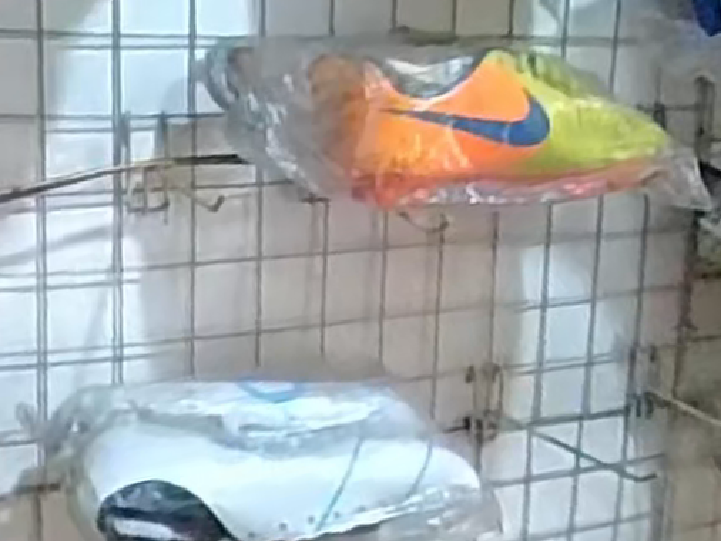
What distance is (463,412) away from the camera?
91.2 centimetres

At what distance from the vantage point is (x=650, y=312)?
0.978 meters

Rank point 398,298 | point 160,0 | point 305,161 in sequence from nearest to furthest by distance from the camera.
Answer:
point 305,161 < point 160,0 < point 398,298

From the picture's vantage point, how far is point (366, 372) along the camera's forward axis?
860 millimetres

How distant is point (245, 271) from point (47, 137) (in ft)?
0.553

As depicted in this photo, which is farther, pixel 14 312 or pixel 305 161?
pixel 14 312

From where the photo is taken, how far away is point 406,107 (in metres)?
0.640

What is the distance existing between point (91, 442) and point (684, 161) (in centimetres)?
40.0

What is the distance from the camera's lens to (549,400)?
3.132ft

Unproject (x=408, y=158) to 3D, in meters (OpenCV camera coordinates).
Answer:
(0.027, -0.064, 0.645)

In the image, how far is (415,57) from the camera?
68.2cm

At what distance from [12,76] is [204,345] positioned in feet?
0.742

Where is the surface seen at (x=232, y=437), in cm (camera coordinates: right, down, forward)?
(-7.8, 10.1, 70.0)

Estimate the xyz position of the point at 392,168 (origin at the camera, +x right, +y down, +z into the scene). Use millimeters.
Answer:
(18, -58, 644)

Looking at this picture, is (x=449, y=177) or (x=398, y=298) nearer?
(x=449, y=177)

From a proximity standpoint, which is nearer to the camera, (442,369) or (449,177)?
(449,177)

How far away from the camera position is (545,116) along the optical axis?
2.243ft

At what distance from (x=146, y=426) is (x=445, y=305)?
0.289 meters

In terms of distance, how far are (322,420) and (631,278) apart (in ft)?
1.158

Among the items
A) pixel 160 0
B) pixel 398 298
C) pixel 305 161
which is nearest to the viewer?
pixel 305 161

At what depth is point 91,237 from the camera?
2.455ft

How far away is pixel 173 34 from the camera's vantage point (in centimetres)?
73.9

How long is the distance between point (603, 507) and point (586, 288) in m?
0.203
